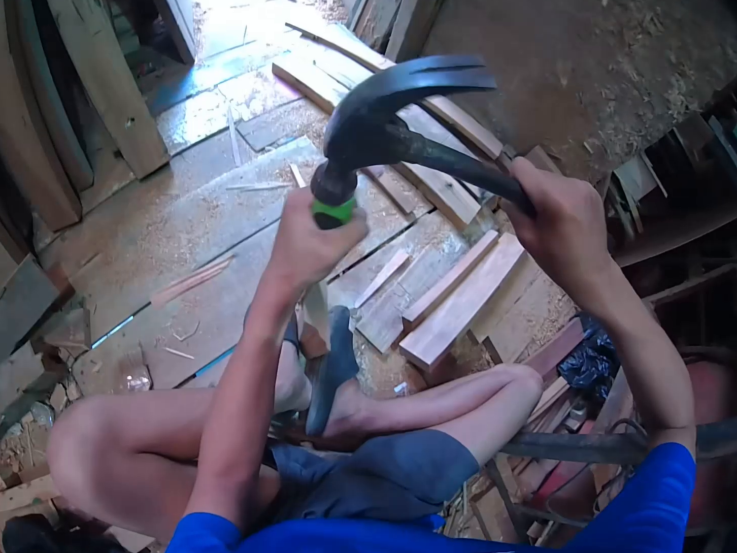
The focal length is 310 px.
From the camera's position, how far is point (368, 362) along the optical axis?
67.2cm

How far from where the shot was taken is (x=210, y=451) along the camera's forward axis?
9.98 inches

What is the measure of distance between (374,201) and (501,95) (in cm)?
55.9

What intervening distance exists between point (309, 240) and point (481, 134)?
2.650 feet

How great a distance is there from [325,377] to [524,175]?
18.23 inches

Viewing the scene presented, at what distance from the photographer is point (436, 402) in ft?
1.848

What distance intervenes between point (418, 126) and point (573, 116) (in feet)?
1.555

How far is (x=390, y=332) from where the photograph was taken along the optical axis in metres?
0.683

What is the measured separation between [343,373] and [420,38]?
1.022m

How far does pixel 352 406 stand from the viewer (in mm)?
549

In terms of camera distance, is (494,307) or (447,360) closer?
(447,360)

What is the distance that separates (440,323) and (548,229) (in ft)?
1.601

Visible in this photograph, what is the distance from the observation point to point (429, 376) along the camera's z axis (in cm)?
66.3

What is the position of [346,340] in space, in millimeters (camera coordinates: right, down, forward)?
(-40, 117, 570)

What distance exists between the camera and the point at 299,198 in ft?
0.789

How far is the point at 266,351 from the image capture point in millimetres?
269

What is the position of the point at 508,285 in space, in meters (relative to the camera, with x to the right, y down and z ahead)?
(0.376, 0.023, 0.779)

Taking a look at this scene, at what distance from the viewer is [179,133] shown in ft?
2.153

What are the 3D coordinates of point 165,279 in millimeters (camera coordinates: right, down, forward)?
(-435, 5, 569)

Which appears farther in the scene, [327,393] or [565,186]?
[327,393]

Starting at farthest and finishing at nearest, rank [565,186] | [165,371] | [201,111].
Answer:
[201,111]
[165,371]
[565,186]

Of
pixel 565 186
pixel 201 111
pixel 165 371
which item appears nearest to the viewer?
pixel 565 186
